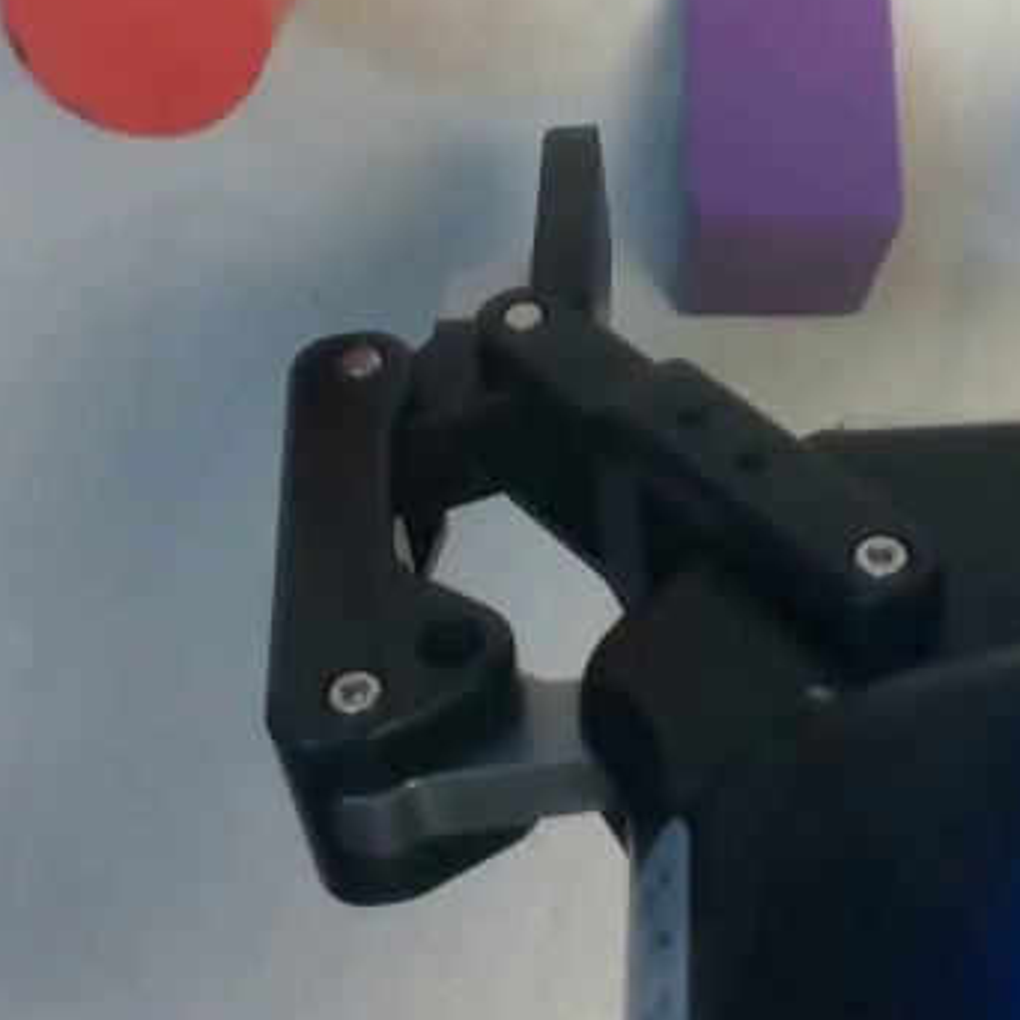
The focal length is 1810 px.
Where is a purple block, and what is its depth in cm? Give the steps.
Position in the image: (791, 120)
Edges: (684, 131), (899, 131)
Size in pixels = 899 − 684 = 215 px
Physical size ≈ 2.9 cm
Depth = focal length × physical size / size in pixels = 1810 × 2.9 / 215 = 24.4 cm
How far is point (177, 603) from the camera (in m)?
0.308
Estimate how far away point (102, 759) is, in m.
0.325
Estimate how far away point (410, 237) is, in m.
0.275
